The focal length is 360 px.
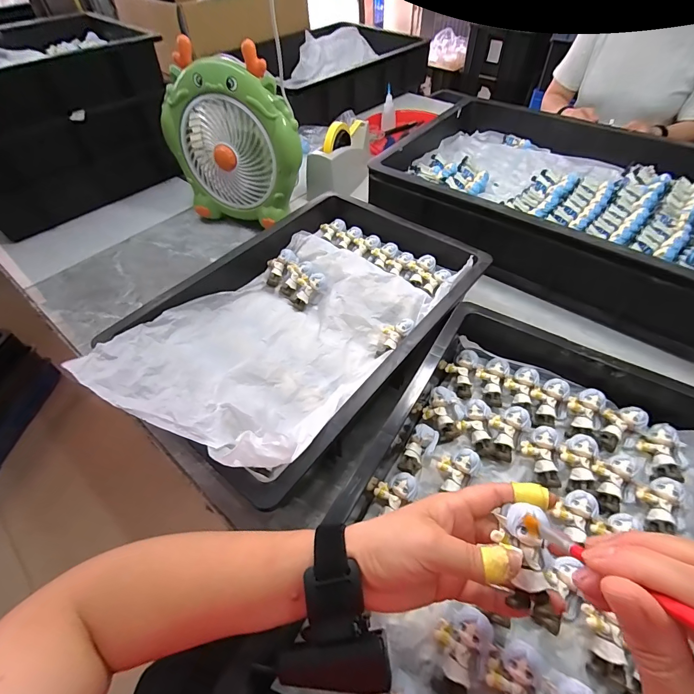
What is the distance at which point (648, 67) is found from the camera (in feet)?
2.938

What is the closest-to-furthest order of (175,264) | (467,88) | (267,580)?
(267,580) < (175,264) < (467,88)

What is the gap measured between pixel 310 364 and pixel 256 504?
0.189 metres

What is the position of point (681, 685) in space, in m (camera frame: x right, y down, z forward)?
(0.128, 0.129, 0.137)

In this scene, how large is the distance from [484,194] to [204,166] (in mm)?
528

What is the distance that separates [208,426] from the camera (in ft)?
1.085

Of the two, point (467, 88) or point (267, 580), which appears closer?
point (267, 580)

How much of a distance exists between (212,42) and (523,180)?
95.9 centimetres

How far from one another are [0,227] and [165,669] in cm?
91.4

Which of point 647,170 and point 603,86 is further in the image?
point 603,86

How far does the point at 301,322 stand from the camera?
51.4 centimetres

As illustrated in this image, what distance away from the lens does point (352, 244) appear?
615 millimetres

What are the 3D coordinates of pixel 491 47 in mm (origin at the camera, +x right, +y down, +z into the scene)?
(786, -1625, 1954)

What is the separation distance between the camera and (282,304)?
0.539 meters

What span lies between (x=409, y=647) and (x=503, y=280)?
52.7cm

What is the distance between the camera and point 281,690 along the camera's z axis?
278mm

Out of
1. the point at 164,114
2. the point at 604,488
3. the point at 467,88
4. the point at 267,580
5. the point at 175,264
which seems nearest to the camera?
the point at 267,580

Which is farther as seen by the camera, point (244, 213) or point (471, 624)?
point (244, 213)

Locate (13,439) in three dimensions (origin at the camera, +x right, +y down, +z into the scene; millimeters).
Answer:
(-1791, 495, 1934)

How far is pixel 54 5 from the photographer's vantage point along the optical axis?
4.444 feet

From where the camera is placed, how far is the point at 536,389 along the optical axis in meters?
0.424

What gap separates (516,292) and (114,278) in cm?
73.5

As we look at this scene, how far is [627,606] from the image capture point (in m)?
0.141
